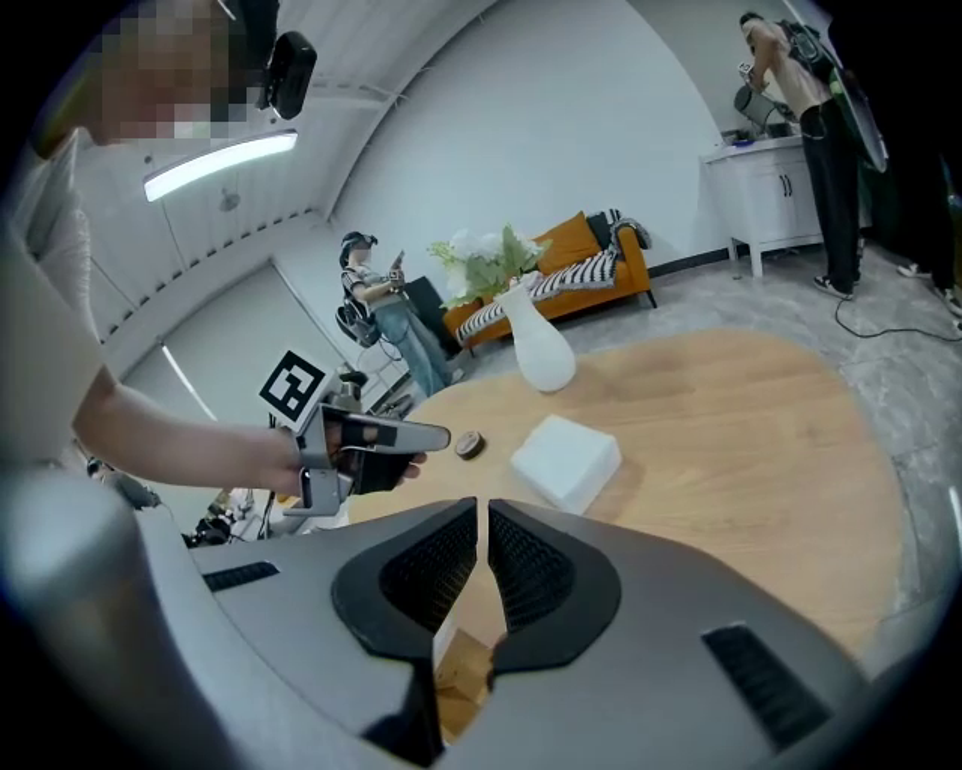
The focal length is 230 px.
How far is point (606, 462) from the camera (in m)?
0.218
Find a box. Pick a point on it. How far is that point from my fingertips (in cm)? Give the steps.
Where the fingertips would meet: pixel (469, 495), depth ≈ 10.7 cm
Box: pixel (567, 460), depth ≈ 22.9 cm
Forward = object depth − fingertip depth = 22.9 − 10.7 = 12.2 cm
Right of the fingertips ≈ 9.7 cm
Down from the fingertips ≈ 2.5 cm
Straight-line distance = √(forward² + right² + down²) = √(12.2² + 9.7² + 2.5²) = 15.8 cm
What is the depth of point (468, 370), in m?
2.113
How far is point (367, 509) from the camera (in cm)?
44.4
